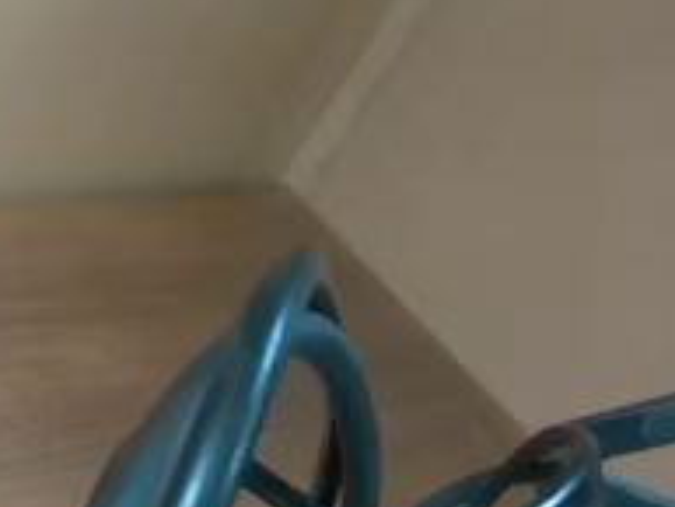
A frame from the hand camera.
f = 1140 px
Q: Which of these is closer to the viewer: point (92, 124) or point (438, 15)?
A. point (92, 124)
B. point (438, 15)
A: A.
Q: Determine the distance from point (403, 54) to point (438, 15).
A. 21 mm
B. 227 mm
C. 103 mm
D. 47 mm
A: D.
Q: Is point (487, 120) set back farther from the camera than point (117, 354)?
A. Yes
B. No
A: A.
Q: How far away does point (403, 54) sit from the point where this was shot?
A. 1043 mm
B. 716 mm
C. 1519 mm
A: A.
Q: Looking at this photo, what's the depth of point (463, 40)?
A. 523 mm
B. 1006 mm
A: B.
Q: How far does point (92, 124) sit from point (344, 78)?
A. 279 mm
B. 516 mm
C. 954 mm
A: A.
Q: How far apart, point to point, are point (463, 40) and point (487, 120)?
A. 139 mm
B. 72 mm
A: B.
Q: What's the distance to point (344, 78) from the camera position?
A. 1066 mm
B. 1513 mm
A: A.
